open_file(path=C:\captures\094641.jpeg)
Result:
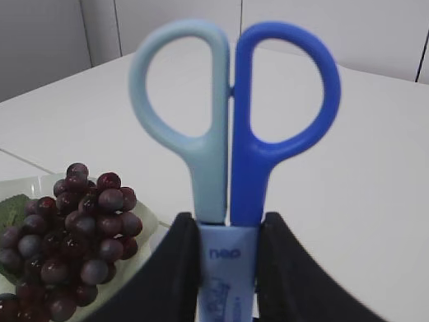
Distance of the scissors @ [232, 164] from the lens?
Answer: roughly 4.1 in
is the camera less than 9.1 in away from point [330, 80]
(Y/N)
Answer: Y
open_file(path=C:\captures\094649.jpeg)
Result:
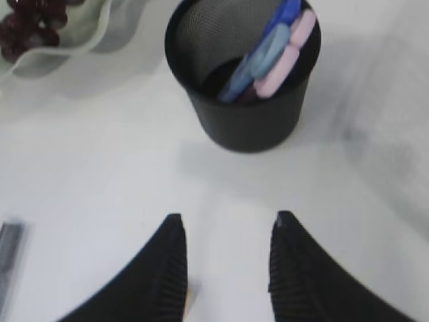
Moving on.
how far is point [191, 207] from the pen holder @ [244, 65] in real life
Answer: roughly 4.3 in
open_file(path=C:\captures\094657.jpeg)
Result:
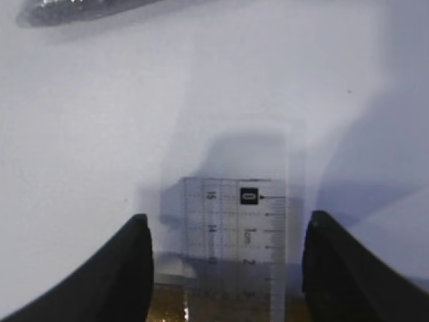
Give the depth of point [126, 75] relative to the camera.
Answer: roughly 4.9 in
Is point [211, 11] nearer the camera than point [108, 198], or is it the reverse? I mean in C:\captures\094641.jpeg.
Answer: point [108, 198]
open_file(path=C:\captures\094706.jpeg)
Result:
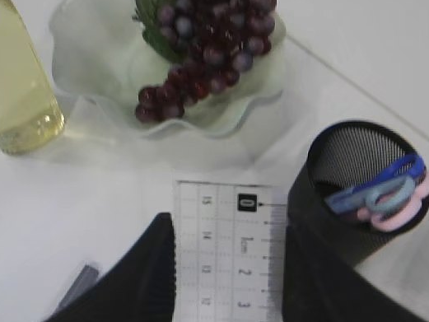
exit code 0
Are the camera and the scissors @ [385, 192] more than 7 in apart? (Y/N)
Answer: Y
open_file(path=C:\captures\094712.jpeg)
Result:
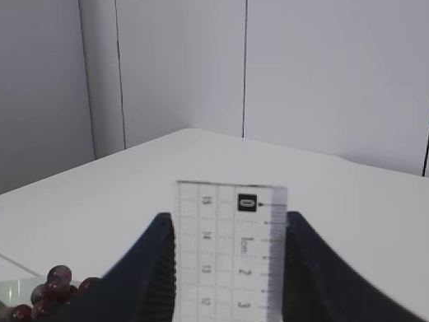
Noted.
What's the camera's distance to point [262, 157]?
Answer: roughly 33.6 in
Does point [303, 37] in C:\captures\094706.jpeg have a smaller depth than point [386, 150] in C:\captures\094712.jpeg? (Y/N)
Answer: Y
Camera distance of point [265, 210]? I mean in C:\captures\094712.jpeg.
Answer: roughly 4.3 in
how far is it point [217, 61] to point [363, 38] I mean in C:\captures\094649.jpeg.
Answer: roughly 4.6 in
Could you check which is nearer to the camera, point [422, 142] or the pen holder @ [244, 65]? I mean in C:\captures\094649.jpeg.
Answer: the pen holder @ [244, 65]
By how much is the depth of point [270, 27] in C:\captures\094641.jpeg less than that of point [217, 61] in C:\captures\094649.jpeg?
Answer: 8.1 in
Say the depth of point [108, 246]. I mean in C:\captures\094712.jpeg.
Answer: roughly 21.2 in
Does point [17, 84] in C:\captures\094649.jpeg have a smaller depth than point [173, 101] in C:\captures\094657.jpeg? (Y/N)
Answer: N
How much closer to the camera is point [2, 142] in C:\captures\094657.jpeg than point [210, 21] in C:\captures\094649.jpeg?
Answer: 4.3 in
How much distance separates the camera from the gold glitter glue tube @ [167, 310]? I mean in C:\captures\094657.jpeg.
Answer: roughly 5.1 in
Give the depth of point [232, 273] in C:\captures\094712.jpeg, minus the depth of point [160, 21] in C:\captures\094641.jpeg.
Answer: -38.1 in
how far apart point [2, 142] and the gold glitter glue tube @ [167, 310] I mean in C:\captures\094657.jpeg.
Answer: roughly 3.0 in
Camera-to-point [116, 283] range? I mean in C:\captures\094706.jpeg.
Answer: roughly 3.2 in
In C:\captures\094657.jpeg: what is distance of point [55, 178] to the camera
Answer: roughly 5.4 in
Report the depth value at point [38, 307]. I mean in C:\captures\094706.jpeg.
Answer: roughly 12.3 in
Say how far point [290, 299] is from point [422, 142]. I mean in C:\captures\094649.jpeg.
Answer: roughly 9.3 in
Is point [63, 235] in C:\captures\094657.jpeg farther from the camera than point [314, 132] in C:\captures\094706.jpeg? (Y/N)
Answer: N
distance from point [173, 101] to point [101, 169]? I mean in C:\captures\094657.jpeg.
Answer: roughly 1.3 in
